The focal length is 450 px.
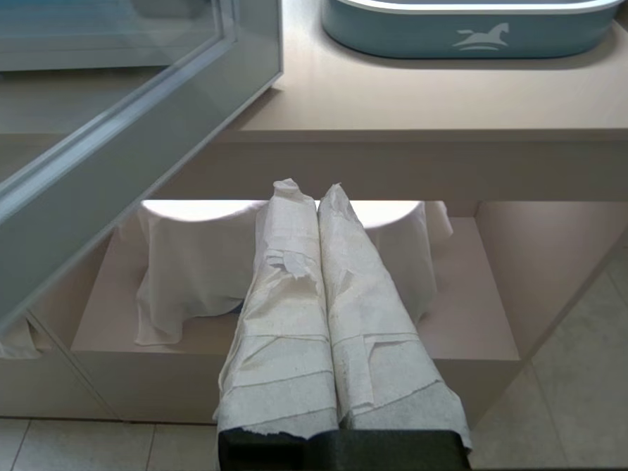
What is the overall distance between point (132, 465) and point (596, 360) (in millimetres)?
1228

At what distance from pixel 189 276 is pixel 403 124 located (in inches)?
18.61

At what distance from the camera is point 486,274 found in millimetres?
950

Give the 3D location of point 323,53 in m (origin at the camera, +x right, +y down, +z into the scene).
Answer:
(0.010, -0.212, 0.537)

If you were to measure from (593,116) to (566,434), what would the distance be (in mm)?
979

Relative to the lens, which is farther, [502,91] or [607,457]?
[607,457]

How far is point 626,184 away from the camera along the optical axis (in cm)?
52.5

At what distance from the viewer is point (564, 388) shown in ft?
4.030

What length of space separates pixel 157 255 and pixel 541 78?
1.934ft

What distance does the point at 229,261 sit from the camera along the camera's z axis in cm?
75.4

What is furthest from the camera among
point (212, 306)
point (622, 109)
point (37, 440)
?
point (37, 440)

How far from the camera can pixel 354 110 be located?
46.4 centimetres

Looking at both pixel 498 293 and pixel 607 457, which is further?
pixel 607 457

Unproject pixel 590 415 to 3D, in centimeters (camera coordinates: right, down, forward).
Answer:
(68.6, 44.9, 119.2)

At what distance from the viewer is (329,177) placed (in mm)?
489

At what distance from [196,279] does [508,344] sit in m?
0.570

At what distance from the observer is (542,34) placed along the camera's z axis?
1.676 feet

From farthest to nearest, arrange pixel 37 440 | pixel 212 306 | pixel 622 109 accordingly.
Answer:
pixel 37 440 > pixel 212 306 > pixel 622 109

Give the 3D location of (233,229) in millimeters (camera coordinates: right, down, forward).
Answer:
(-129, -9, 718)

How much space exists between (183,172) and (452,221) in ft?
2.365

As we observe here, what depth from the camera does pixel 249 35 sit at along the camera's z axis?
415 millimetres

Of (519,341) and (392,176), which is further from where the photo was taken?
(519,341)

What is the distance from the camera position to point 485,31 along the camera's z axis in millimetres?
507
